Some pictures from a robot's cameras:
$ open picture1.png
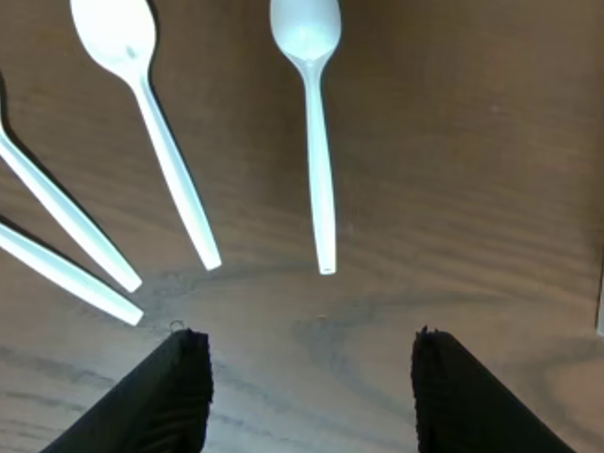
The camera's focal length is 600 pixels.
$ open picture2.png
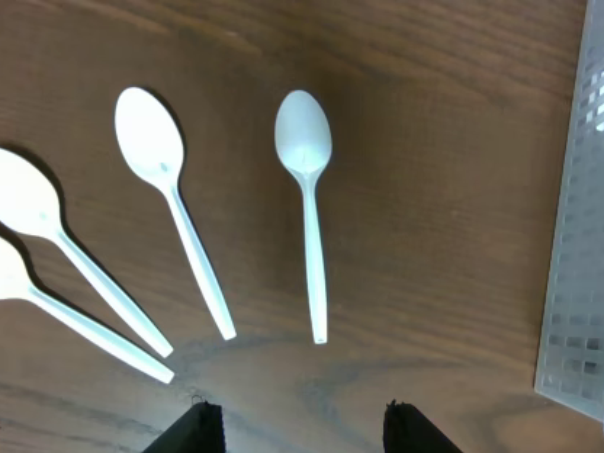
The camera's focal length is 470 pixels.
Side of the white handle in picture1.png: left.
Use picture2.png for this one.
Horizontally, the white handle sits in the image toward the left.
